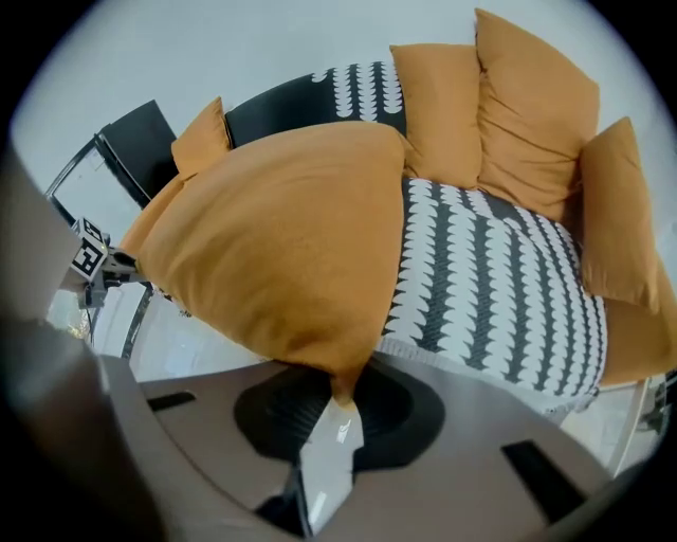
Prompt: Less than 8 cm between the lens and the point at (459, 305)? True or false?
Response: False.

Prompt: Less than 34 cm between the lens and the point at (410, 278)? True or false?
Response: True.

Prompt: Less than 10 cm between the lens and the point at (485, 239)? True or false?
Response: False.

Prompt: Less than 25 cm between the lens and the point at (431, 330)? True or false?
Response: True.

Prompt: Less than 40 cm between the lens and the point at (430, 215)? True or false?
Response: True.

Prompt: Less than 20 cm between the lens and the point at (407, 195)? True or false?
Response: False.

